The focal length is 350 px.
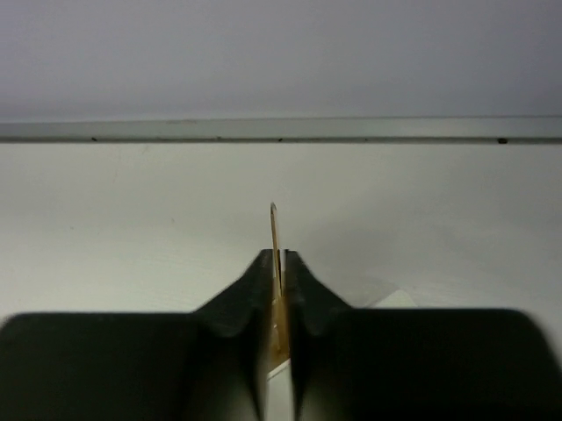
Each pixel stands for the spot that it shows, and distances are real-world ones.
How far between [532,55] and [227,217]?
0.290 metres

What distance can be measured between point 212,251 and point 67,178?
0.751 feet

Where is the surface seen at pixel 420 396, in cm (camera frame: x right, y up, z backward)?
(1.2, -1.6, -2.9)

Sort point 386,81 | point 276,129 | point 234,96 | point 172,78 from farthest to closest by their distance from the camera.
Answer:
point 276,129, point 234,96, point 172,78, point 386,81

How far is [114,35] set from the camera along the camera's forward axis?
11.13 inches

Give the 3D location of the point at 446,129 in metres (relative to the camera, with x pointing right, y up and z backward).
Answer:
(0.164, 0.078, -0.335)

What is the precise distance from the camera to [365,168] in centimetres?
33.7

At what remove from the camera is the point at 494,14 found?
217 mm

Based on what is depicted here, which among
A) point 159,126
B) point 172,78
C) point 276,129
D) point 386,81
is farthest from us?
point 159,126

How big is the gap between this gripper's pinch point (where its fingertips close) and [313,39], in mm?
188

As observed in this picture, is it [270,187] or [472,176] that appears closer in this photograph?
[472,176]

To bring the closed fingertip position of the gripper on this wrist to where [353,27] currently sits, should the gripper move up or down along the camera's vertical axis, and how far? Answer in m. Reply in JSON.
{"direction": "up", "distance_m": 0.149}

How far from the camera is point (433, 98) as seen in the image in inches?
12.34

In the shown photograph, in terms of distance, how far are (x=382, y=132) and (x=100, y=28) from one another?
0.269 meters

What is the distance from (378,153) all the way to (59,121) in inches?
16.79

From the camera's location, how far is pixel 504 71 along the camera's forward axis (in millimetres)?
267

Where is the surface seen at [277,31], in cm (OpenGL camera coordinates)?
(-0.1, 13.3, -25.7)

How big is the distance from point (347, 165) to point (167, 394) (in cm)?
32.8

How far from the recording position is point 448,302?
292 millimetres

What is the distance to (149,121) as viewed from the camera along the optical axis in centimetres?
42.7

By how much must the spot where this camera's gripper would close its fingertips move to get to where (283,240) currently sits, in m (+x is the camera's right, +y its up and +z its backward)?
(0.005, -0.010, -0.193)

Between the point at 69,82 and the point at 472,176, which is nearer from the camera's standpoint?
the point at 472,176

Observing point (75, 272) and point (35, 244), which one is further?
point (35, 244)

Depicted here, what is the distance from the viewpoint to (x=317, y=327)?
0.034 meters

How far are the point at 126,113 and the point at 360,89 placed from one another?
0.286 metres

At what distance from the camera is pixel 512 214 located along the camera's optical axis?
294 millimetres

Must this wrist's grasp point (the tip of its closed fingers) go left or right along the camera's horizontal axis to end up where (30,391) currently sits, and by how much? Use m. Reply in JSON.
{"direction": "left", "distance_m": 0.022}
